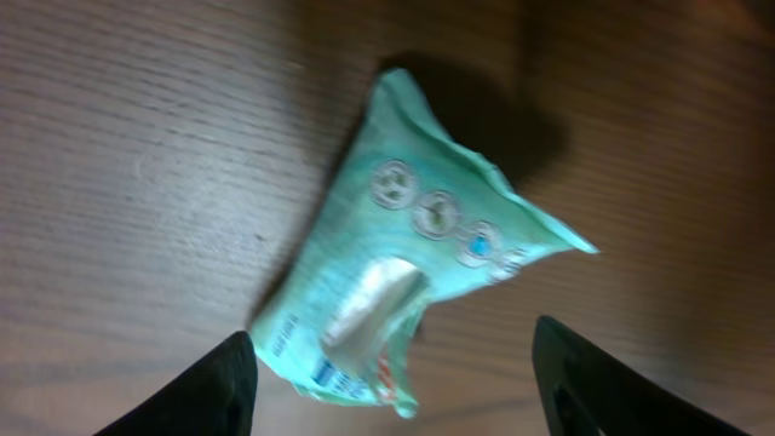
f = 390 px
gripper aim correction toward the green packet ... right 1.3 centimetres, then up 2.0 centimetres
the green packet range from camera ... 11.4 centimetres
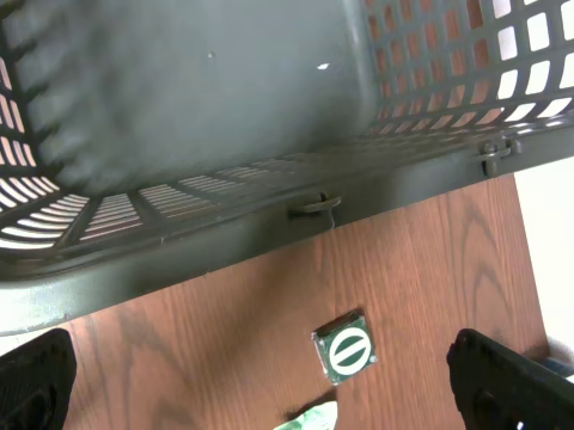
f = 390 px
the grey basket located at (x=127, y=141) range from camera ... 36.9 centimetres
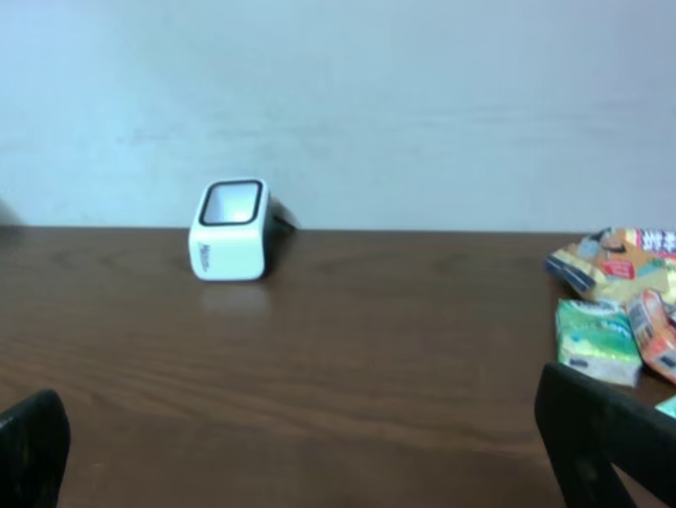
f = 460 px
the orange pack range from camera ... 32.5 centimetres
